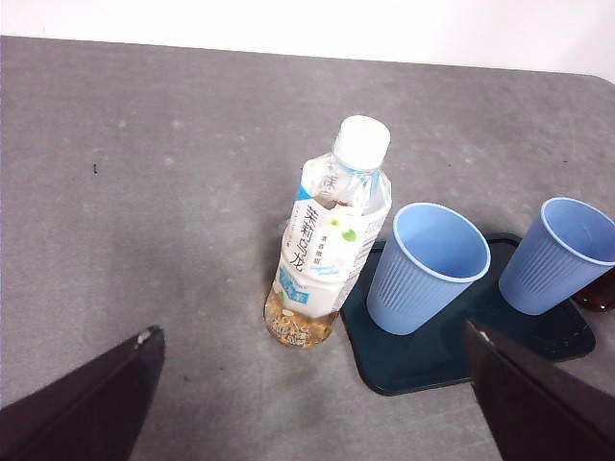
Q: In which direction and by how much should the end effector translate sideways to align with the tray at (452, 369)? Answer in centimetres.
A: 12.3 centimetres to the right
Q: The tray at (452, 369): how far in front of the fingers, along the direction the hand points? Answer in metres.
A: approx. 0.222 metres
